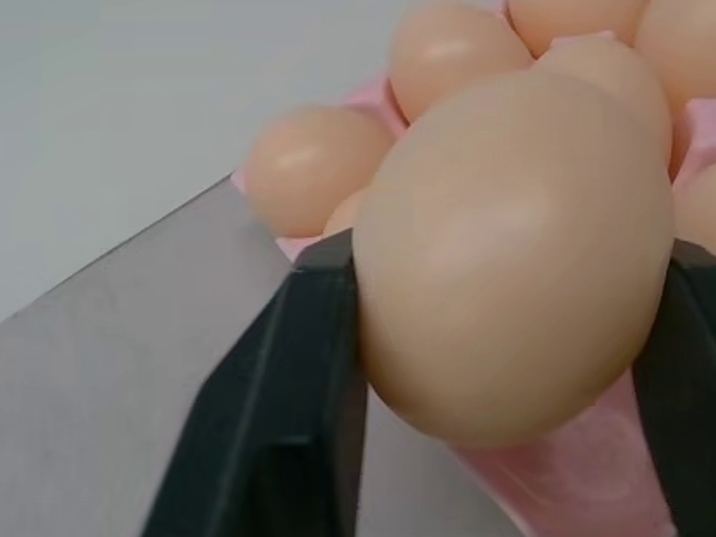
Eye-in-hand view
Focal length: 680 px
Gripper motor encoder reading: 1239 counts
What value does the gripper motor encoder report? The gripper motor encoder reports a value of 1239 counts.
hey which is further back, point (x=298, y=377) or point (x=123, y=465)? point (x=123, y=465)
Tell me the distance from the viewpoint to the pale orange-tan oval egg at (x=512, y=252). roughly 7.1 cm
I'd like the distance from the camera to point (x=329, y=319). roughly 7.3 cm
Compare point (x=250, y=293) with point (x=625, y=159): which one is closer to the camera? point (x=625, y=159)
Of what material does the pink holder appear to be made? The pink holder appears to be made of plastic or a similar moulded material.
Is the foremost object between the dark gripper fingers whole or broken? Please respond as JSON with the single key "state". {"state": "whole"}
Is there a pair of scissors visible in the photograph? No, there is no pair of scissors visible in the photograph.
